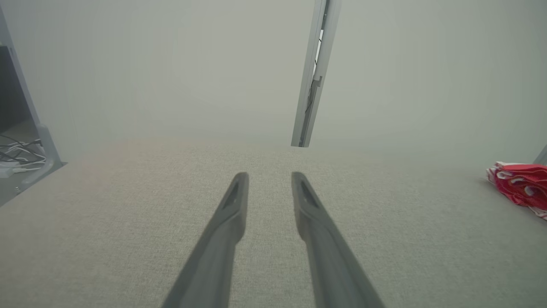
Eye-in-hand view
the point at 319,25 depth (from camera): 0.626 m.
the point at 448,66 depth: 0.674 m.
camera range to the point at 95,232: 0.227 m.
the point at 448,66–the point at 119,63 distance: 1.059 m.
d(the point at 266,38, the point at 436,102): 0.632 m.
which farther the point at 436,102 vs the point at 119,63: The point at 436,102.
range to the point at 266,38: 0.630 m.
